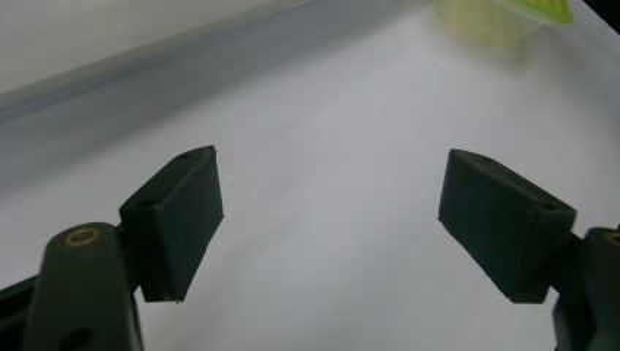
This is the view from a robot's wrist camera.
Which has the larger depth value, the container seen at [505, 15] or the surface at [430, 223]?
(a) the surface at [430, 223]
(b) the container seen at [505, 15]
b
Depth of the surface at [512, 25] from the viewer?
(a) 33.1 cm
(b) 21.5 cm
a
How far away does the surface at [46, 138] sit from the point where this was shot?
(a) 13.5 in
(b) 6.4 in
b
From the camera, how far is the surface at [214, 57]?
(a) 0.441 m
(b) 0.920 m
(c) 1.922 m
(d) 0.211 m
d
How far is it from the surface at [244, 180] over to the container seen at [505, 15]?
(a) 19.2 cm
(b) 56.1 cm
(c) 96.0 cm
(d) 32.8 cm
d
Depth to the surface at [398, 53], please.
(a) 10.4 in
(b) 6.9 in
a
